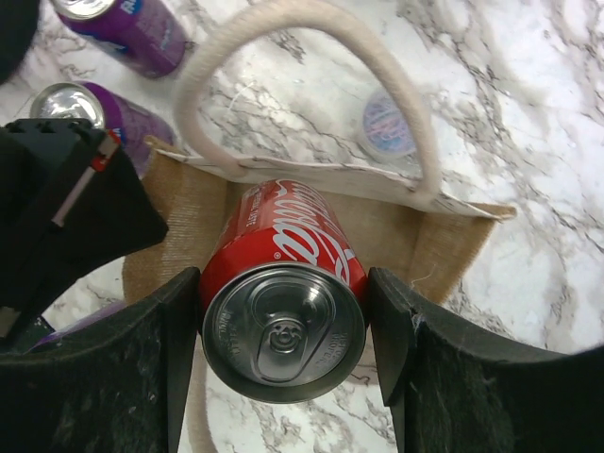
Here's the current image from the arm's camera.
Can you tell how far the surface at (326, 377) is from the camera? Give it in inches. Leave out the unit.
5.1
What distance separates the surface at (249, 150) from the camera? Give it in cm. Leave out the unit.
36.5
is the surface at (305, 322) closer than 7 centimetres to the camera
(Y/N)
N.
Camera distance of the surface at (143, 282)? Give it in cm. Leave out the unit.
24.3
